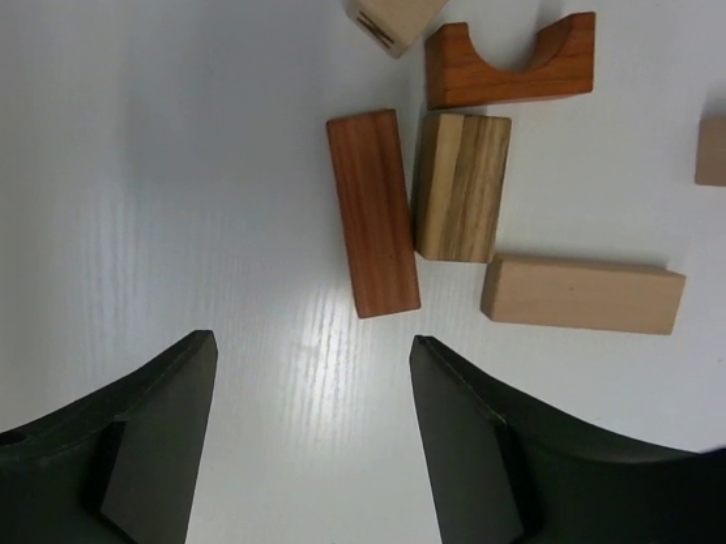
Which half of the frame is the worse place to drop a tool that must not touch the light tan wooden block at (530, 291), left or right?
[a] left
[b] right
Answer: [b] right
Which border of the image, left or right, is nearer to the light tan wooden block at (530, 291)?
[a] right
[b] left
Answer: [a] right
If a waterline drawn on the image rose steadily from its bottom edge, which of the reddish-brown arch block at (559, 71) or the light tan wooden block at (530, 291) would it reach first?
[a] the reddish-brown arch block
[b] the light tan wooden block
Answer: [b] the light tan wooden block
